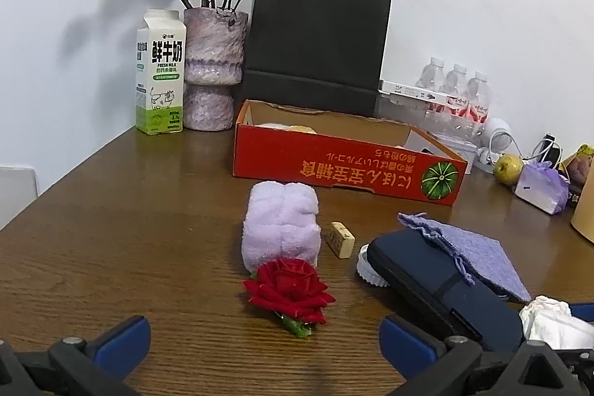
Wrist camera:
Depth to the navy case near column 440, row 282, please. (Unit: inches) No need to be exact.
around 9 in

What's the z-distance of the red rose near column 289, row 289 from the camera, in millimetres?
around 227 mm

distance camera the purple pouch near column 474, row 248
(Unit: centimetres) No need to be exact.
around 32 cm

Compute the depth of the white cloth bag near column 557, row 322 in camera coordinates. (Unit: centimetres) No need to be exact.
around 21 cm

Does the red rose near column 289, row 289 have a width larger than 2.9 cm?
yep

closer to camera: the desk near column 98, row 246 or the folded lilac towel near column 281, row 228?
the folded lilac towel

